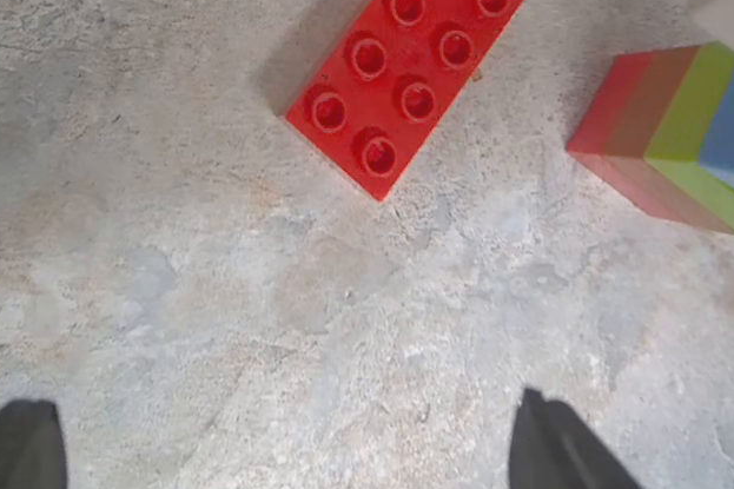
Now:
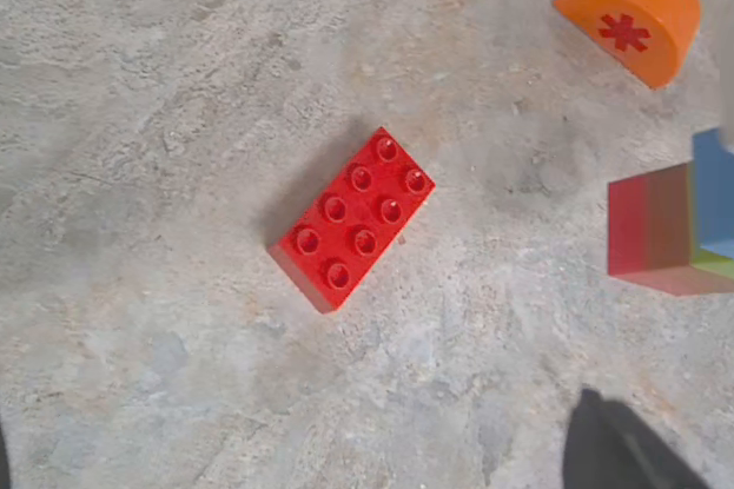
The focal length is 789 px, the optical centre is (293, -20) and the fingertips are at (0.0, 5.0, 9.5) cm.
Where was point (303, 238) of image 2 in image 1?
[321, 107]
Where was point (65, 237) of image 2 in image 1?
out of view
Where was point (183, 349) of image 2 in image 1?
[169, 266]
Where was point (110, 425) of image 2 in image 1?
[78, 378]
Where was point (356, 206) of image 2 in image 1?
[401, 48]
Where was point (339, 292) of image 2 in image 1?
[381, 177]
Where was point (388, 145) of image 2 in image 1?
out of view
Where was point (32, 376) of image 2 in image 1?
out of view
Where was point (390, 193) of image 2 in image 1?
[454, 21]
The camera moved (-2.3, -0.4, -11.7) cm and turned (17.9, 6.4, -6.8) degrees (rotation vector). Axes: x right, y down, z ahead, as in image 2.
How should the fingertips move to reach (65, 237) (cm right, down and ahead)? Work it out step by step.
In image 1: out of view, so can't triangulate
Depth ≈ 28.5 cm
Right of the camera ≈ -8.2 cm
Down from the camera ≈ 8.6 cm
Offset = (right, down, depth) - fingertips = (-8.2, 8.6, 28.5) - (0.0, 5.0, 9.5) = (-8.2, 3.6, 19.0) cm
Would closing now pinch that exact spot? no
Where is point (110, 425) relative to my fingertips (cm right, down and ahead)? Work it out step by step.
In image 1: (78, 378)
Lens distortion: small
With the camera's turn undone = (78, 378) rotated by (-17.9, -6.4, 6.8) degrees = (-169, 745)
Parallax in y = 745 - 425 = 320 px
Pixels from centre = 745 - (-20) = 765 px
Depth = (focal length × move down - pixels from centre × move ahead) / parallax = (789 × (-0.4) - 765 × (-11.7)) / 320 = (-315.6 - (-8950.5)) / 320 = 8634.9 / 320 = 27.0 cm
Right of the camera ≈ -6.2 cm
Down from the camera ≈ 14.2 cm
Offset = (right, down, depth) - fingertips = (-6.2, 14.2, 27.0) - (0.0, 5.0, 9.5) = (-6.2, 9.2, 17.5) cm
Would closing now pinch that exact spot? no
